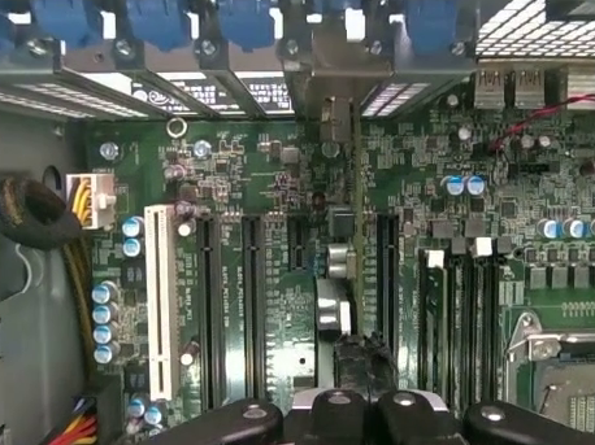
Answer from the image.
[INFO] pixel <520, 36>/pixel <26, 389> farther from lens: pixel <26, 389>
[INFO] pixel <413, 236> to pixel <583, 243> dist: 0.08m
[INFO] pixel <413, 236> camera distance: 0.24m
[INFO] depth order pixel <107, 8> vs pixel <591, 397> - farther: pixel <591, 397>
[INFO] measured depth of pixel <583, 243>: 0.23m
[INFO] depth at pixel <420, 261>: 0.24m
